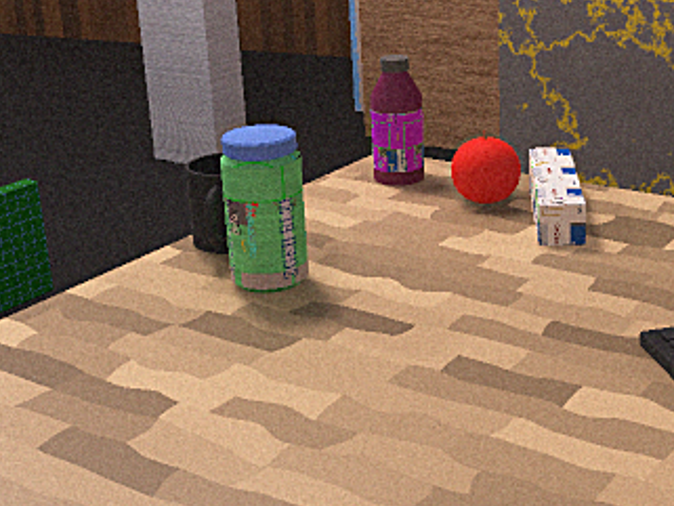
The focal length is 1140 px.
The estimated depth of the box @ (557, 198) from the camera is 1.030 meters.
Of point (498, 282) and the bottle @ (397, 124), nearest the camera position is point (498, 282).
The z-distance from the camera to point (563, 169) is 1.110 meters.
